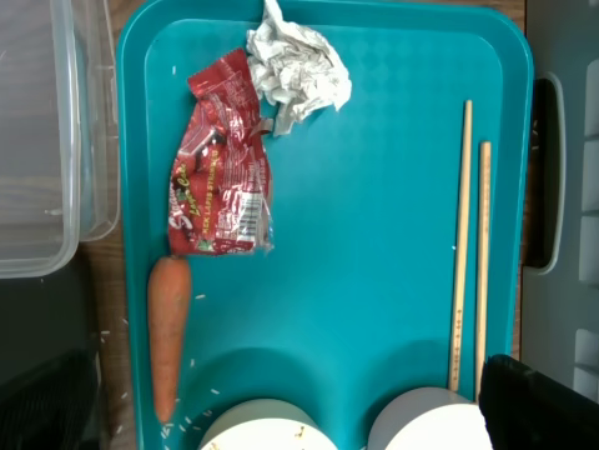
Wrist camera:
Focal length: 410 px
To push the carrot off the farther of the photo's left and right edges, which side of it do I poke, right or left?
left
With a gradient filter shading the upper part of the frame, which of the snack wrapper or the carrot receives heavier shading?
the snack wrapper
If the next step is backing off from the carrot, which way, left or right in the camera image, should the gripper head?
right
